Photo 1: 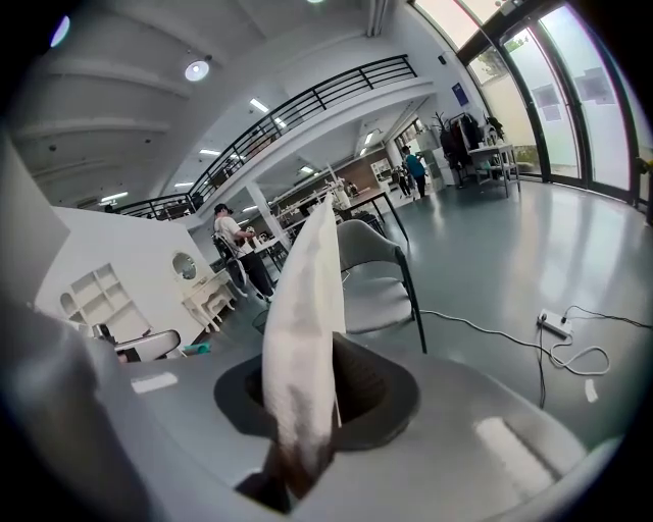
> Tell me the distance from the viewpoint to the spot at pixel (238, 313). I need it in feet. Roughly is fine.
About 8 feet
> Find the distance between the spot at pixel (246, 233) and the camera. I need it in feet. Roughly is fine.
About 7 feet
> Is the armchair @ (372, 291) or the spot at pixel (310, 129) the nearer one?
The armchair @ (372, 291)
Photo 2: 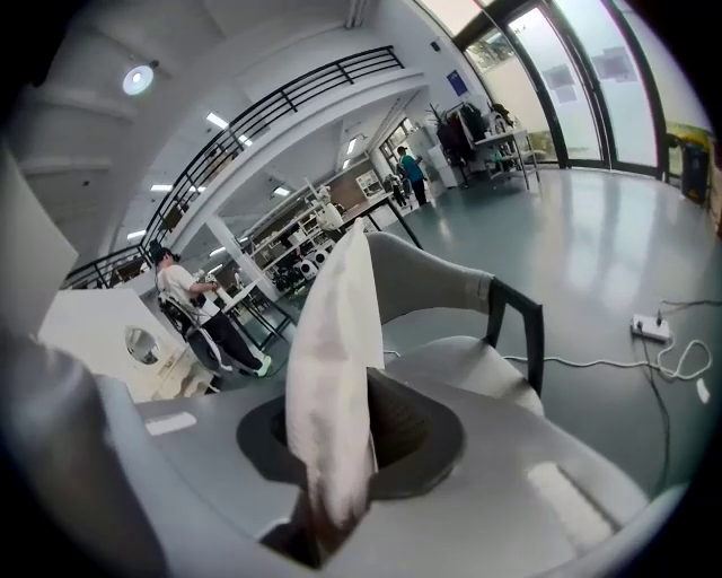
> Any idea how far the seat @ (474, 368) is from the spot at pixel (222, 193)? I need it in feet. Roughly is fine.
About 14 feet
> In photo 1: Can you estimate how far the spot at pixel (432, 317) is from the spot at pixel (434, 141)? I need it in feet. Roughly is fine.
About 15 feet
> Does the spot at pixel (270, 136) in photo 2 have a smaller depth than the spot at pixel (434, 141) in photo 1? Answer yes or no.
Yes
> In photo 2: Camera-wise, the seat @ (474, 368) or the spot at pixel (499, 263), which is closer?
The seat @ (474, 368)
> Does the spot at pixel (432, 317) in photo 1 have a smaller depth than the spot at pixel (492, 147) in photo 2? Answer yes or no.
Yes
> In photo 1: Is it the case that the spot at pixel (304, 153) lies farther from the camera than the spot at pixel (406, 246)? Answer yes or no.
Yes
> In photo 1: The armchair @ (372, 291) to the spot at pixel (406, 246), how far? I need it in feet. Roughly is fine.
About 5 feet
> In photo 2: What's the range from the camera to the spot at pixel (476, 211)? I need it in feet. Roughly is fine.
About 6 feet
